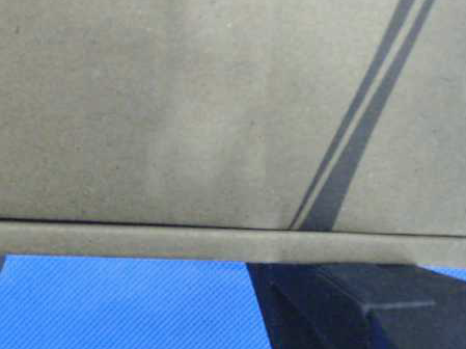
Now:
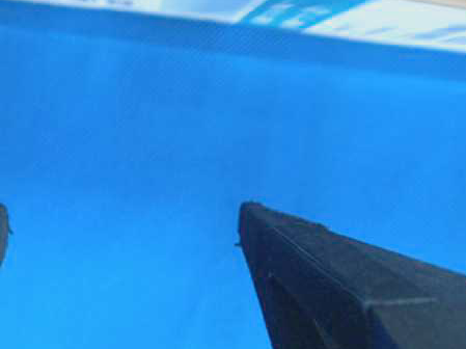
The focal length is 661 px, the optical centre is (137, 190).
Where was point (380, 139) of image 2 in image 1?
hidden
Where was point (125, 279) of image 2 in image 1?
out of view
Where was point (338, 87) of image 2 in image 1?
hidden
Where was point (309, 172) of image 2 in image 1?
hidden
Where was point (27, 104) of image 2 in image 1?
out of view
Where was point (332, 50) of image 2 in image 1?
hidden
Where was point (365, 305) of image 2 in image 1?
on the gripper
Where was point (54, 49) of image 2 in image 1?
out of view
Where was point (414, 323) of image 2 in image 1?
on the gripper
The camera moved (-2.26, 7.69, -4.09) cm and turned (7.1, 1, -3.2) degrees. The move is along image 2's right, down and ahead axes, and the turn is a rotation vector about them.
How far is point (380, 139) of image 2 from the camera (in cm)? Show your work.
Same point in image 1: hidden, so can't triangulate
Depth by eye ≈ 22.6 cm
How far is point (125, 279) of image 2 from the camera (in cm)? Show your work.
Same point in image 1: out of view, so can't triangulate
Depth by eye ≈ 23.3 cm
